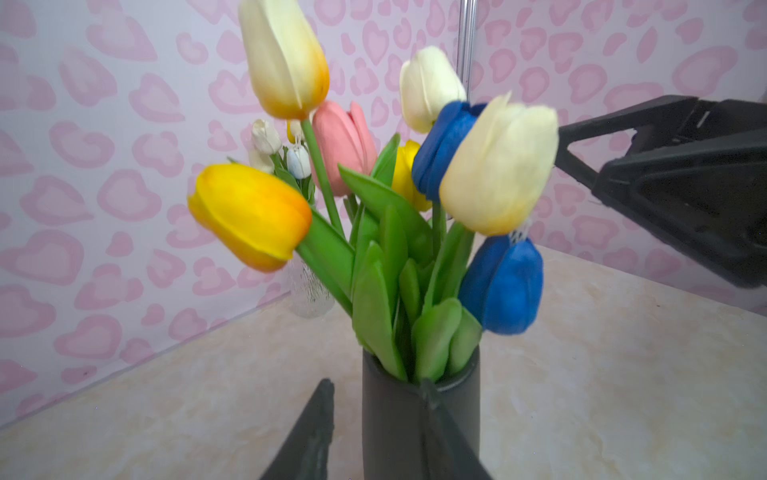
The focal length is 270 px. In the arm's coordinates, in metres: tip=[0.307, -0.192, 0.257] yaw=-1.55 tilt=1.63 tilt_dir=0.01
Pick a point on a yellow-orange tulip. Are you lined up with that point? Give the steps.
Yellow-orange tulip: pixel (403, 164)
Going straight down, the gripper lands: below the image
Gap right in the image ~ 0.023 m
Gap up in the image ~ 0.091 m
Image right, in the arm's axes = (cos(yaw), sin(yaw)) = (cos(-1.55), sin(-1.55)) = (0.021, -1.000)
Image up, in the arm's axes = (-sin(yaw), cos(yaw)) = (1.000, 0.021)
Move = gap right * image right + gap up * image up = 0.023 * (0.021, -1.000) + 0.091 * (1.000, 0.021) = (0.091, -0.021) m
Goal = tip + move = (0.307, -0.192) + (0.091, -0.021) = (0.398, -0.213) m
Length of the move = sqrt(0.091**2 + (-0.021)**2) = 0.093 m
Lined up (within 0.02 m)? 0.093 >= 0.02, so no
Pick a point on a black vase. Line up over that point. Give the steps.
Black vase: pixel (456, 394)
Going straight down, the gripper lands: below the image
Gap right in the image ~ 0.042 m
Gap up in the image ~ 0.032 m
Image right, in the arm's axes = (cos(yaw), sin(yaw)) = (cos(-1.55), sin(-1.55)) = (0.021, -1.000)
Image up, in the arm's axes = (-sin(yaw), cos(yaw)) = (1.000, 0.021)
Move = gap right * image right + gap up * image up = 0.042 * (0.021, -1.000) + 0.032 * (1.000, 0.021) = (0.033, -0.041) m
Goal = tip + move = (0.307, -0.192) + (0.033, -0.041) = (0.340, -0.233) m
Length of the move = sqrt(0.033**2 + (-0.041)**2) = 0.053 m
Lined up before the move (within 0.02 m)? 0.053 >= 0.02, so no
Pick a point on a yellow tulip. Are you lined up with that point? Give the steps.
Yellow tulip: pixel (289, 71)
Going straight down, the gripper lands: below the image
Gap right in the image ~ -0.027 m
Gap up in the image ~ 0.061 m
Image right, in the arm's axes = (cos(yaw), sin(yaw)) = (cos(-1.55), sin(-1.55)) = (0.021, -1.000)
Image up, in the arm's axes = (-sin(yaw), cos(yaw)) = (1.000, 0.021)
Move = gap right * image right + gap up * image up = -0.027 * (0.021, -1.000) + 0.061 * (1.000, 0.021) = (0.060, 0.028) m
Goal = tip + move = (0.307, -0.192) + (0.060, 0.028) = (0.367, -0.164) m
Length of the move = sqrt(0.060**2 + 0.028**2) = 0.066 m
Lined up (within 0.02 m)? 0.066 >= 0.02, so no
